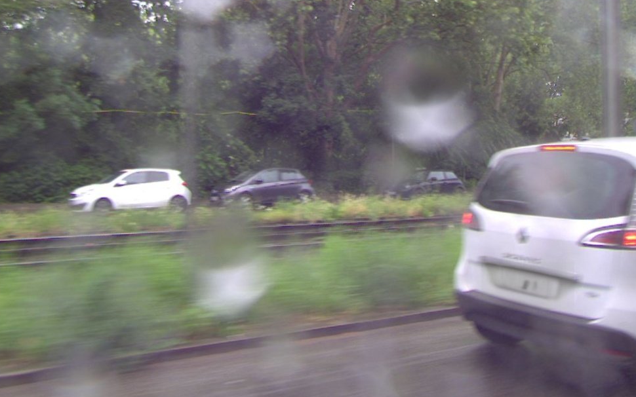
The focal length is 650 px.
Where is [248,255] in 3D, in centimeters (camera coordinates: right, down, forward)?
(-65, 50, 604)

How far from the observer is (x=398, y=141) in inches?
1394

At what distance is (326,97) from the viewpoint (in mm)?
33512

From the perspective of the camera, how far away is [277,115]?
2832 centimetres

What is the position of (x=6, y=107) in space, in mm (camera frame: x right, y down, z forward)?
(-11026, -3099, 22547)

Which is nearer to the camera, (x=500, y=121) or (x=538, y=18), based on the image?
(x=538, y=18)

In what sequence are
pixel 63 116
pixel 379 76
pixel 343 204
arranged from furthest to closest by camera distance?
pixel 379 76
pixel 63 116
pixel 343 204

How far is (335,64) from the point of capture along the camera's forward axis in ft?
103

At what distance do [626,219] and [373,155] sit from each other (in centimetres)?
3187

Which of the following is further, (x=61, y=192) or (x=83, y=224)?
(x=61, y=192)

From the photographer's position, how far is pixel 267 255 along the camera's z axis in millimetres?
6519

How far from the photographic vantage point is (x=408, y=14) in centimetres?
2414

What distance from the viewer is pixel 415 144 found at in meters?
35.3

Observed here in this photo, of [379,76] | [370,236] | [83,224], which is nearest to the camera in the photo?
[370,236]

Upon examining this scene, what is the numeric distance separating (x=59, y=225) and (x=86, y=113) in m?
12.5

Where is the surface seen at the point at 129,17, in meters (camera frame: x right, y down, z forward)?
(-7.97, -7.36, 26.76)

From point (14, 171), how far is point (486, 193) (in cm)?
2225

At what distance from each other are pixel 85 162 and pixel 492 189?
2382cm

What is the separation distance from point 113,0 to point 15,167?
26.4ft

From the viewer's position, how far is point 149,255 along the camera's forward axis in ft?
18.3

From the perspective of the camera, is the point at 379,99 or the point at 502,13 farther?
the point at 379,99

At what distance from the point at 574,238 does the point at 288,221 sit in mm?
11606

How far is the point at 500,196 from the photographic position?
163 inches
